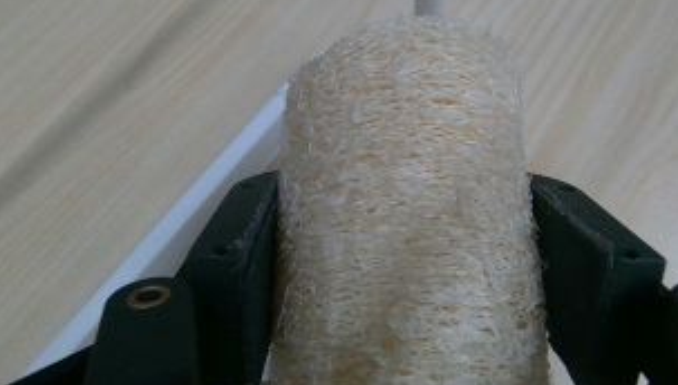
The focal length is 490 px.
Depth reading at pixel 652,50 in m? Format: JSON
=> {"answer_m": 0.164}
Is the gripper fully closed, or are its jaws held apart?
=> Open, with jaws held apart
What's the camera's distance to pixel 16,285 in m? Format: JSON
=> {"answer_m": 0.149}
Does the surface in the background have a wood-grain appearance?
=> Yes, the background surface has a light wood-grain appearance.
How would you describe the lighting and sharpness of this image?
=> Dim lighting, slightly soft focus
In this picture, how far from the camera is pixel 401,350 in m? Format: JSON
=> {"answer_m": 0.065}
Say whether the loofah roll at 406,245 is located less than 0.05 meters from the camera that shot this. Format: JSON
=> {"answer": false}
